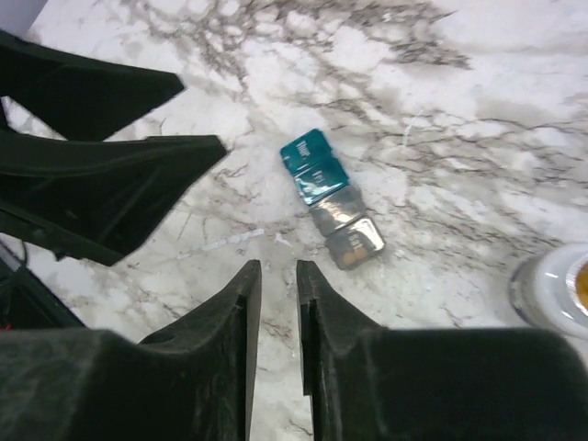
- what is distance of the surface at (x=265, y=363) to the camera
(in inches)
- That's 11.5 in.
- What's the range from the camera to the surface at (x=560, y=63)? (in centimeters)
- The depth is 27.1 cm.
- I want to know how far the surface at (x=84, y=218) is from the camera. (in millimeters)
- Roughly 167 mm.
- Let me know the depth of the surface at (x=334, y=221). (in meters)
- 0.276 m.
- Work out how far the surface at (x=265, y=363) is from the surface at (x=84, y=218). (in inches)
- About 7.3 in.
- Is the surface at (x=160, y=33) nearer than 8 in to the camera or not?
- no
